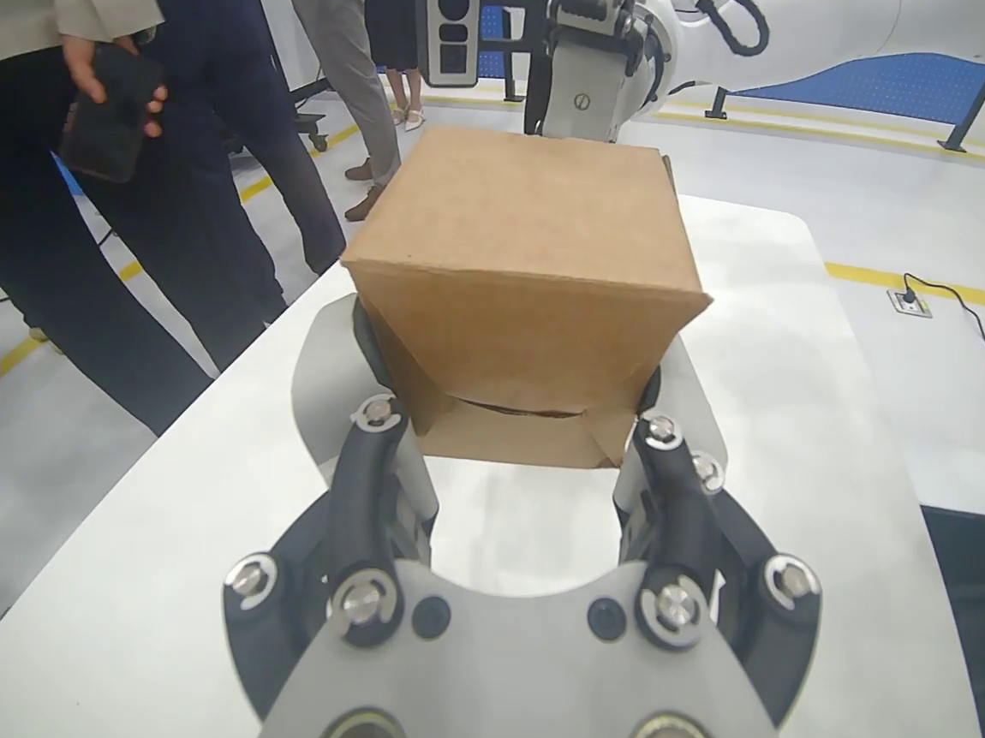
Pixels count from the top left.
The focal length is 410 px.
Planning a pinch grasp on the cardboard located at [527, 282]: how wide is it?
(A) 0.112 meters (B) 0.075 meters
B
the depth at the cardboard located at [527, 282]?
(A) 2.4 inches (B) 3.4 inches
B
